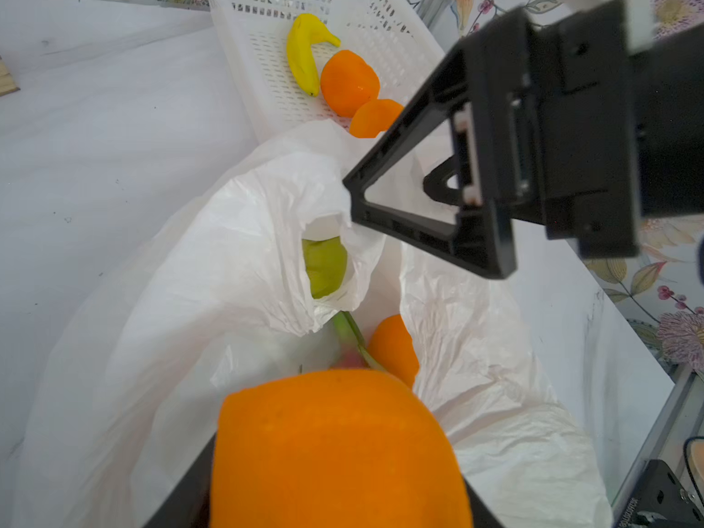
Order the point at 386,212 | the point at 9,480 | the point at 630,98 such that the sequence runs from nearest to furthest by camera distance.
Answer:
the point at 630,98
the point at 386,212
the point at 9,480

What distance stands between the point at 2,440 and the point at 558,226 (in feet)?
0.968

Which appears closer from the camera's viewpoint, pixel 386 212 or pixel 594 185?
pixel 594 185

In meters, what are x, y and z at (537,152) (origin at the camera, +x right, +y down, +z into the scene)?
(0.055, -0.031, 0.098)

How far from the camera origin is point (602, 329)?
463 millimetres

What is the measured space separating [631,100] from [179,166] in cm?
31.8

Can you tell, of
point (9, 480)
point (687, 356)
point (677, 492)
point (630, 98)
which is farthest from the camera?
point (687, 356)

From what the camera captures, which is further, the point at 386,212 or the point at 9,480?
the point at 9,480

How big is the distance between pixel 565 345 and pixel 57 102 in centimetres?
60.9

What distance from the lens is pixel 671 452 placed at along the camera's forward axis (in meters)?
0.412

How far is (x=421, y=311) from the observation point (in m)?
0.196

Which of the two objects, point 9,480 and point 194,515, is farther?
point 9,480

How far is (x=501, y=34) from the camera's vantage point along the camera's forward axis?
3.24 inches

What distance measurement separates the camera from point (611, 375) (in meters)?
0.427

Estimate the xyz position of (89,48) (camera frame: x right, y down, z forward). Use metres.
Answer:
(-0.280, -0.216, 0.298)

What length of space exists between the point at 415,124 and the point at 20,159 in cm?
31.8

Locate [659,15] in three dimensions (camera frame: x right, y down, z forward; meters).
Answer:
(0.405, -0.309, 0.446)

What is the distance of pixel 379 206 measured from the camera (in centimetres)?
13.8

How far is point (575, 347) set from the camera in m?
0.421

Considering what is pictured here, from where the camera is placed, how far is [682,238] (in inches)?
19.24

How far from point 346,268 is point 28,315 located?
0.721 feet

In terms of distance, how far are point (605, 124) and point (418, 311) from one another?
12.7 cm

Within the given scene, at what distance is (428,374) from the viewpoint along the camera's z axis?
0.189 metres
